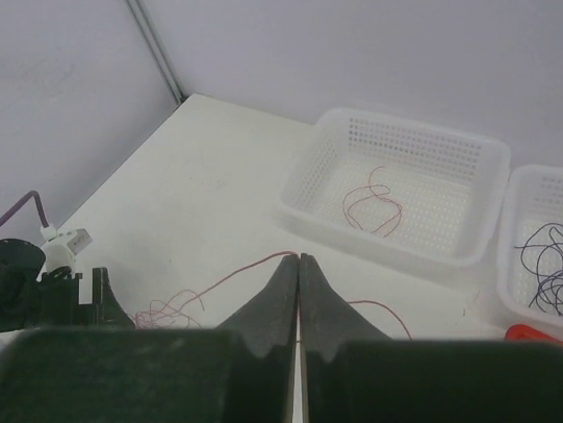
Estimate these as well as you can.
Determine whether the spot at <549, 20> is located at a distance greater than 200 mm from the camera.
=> Yes.
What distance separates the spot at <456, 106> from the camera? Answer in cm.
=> Approximately 70 cm.
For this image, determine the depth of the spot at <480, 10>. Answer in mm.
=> Approximately 558 mm.
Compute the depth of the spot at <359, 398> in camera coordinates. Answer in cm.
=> Approximately 3 cm.
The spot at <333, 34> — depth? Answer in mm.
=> Approximately 724 mm.
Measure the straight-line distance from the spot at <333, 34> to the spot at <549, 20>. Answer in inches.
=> Approximately 13 in.
